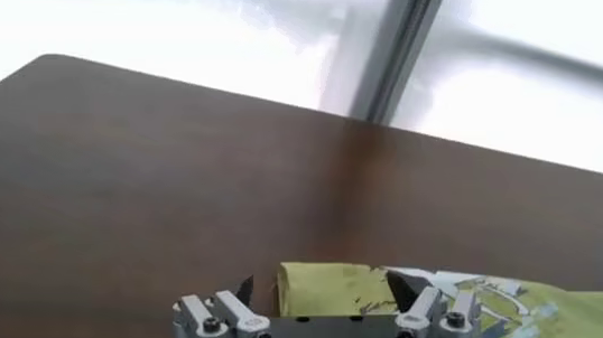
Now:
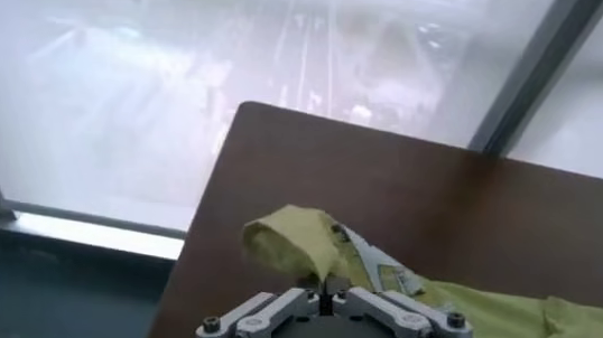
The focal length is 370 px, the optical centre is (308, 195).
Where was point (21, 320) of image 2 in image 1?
out of view
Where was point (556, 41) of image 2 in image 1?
[414, 2]
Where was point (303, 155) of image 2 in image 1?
[109, 103]
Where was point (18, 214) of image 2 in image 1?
out of view
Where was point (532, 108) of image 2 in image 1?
[402, 75]
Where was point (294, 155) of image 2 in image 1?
[96, 102]
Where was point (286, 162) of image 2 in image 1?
[81, 109]
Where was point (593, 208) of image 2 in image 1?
[450, 163]
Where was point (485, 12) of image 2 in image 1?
out of view
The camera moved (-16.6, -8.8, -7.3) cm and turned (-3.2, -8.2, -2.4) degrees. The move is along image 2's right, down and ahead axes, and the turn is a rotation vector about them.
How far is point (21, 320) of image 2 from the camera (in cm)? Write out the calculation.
Match in image 1: out of view, so can't triangulate
Estimated depth: about 100.7 cm
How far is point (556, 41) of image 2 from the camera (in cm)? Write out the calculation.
Match in image 1: (414, 2)
Lens distortion: small
Corrected for the turn = (414, 2) rotated by (3.2, 8.2, 2.4) degrees = (488, -31)
Parallax in y = -31 - 41 = -72 px
Pixels from centre = -31 - 195 = -226 px
Depth = (focal length * move down - pixels from centre * move ahead) / parallax = (370 * (-8.8) - (-226) * (-7.3)) / (-72) = (-3256 - 1649.8) / (-72) = -4905.8 / (-72) = 68.1 cm
